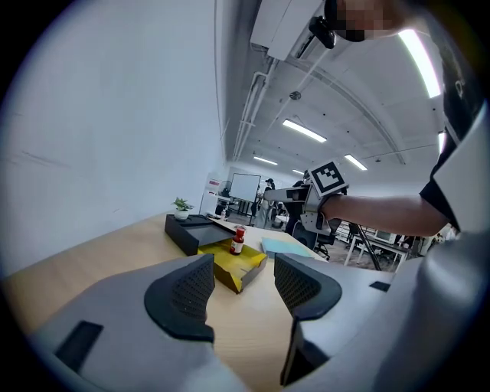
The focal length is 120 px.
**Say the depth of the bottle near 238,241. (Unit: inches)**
17.0 inches

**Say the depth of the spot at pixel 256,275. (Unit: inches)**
13.3 inches

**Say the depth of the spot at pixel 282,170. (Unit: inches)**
206.4 inches

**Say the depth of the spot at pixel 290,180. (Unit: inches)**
204.6 inches

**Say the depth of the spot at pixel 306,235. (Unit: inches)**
53.1 inches

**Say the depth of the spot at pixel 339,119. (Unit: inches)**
93.6 inches

